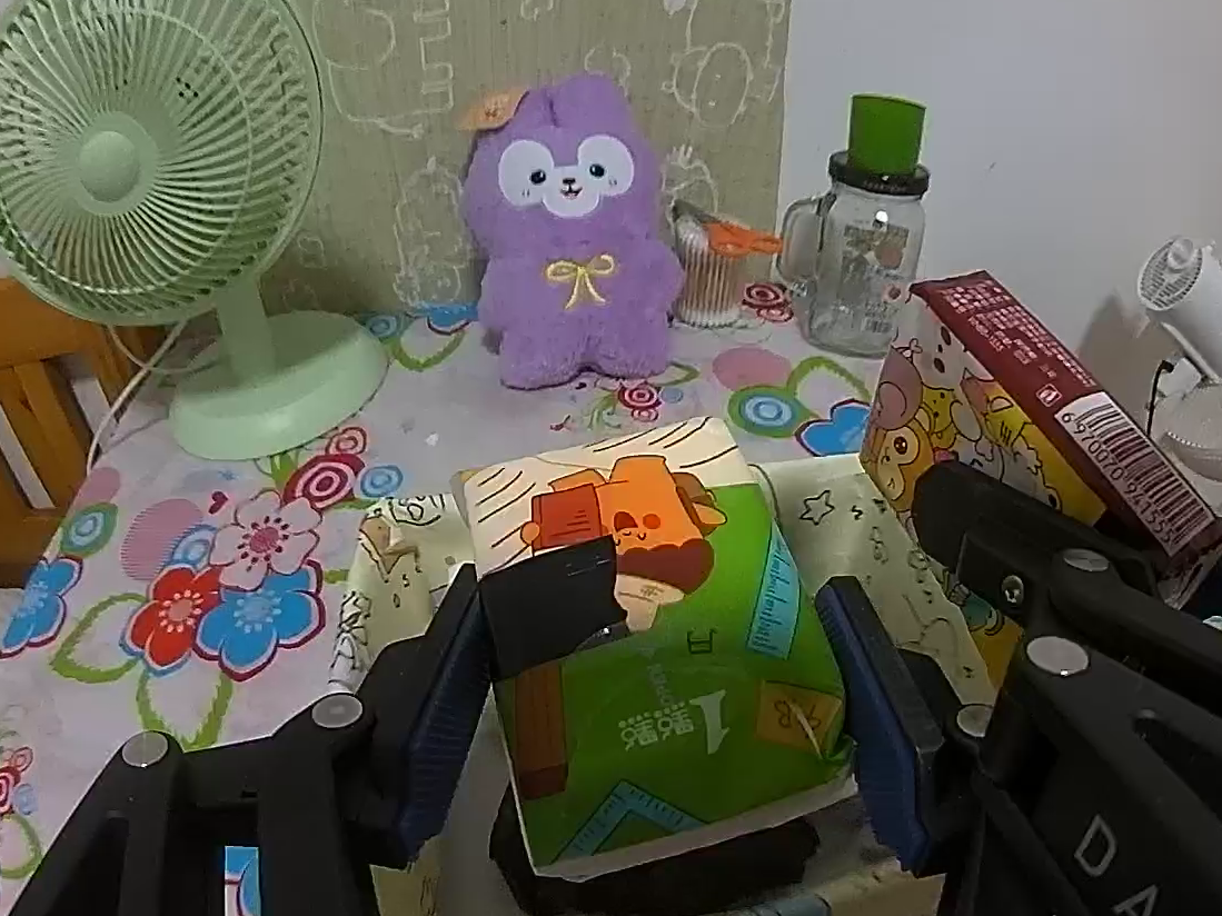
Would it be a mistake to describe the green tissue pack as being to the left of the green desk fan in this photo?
yes
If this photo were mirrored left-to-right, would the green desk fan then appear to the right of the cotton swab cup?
yes
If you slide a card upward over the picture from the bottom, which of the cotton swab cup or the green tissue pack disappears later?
the cotton swab cup
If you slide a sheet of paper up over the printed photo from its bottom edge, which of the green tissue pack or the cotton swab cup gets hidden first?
the green tissue pack
